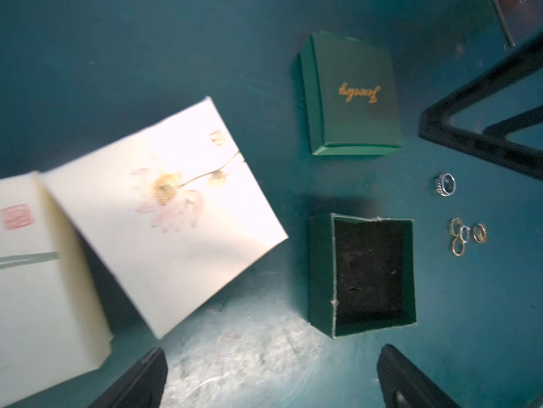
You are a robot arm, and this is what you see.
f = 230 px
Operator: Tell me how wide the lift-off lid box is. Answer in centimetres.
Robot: 8.8 cm
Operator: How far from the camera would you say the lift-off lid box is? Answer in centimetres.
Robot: 16.8 cm
